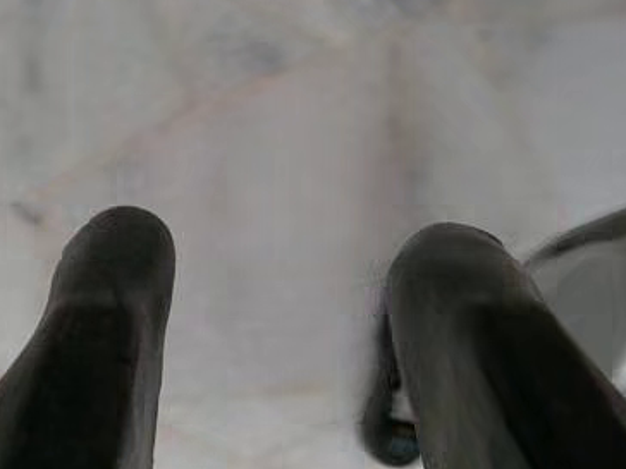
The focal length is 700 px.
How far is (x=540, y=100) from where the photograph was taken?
653mm

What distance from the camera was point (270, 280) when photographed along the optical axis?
0.633 meters

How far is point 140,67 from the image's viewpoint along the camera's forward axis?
2.046 ft

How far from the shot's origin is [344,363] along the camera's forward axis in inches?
25.12

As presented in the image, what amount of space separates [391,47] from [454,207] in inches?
6.12

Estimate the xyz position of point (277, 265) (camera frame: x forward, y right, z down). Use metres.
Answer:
(0.633, -0.033, 0.028)

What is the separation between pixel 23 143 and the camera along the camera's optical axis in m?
0.618

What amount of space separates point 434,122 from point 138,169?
0.889 feet

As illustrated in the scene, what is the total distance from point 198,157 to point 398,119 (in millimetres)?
183

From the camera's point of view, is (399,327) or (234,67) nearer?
(399,327)

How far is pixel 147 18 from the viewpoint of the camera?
62.4 centimetres

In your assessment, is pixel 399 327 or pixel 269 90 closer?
pixel 399 327

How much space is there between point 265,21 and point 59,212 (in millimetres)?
257

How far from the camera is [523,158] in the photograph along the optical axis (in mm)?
652

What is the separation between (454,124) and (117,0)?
0.327 meters

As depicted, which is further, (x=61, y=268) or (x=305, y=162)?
(x=305, y=162)

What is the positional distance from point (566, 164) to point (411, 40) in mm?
178

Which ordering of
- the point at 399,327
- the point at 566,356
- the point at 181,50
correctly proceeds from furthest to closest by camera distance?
the point at 181,50
the point at 399,327
the point at 566,356

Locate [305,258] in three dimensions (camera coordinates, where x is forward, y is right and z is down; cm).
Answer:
(63.5, -0.8, 2.2)

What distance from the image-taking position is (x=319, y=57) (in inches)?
25.04

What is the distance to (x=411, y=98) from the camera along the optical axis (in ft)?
2.109

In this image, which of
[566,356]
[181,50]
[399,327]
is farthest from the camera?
[181,50]

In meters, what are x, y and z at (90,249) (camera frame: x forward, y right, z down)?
(0.090, -0.030, 0.002)
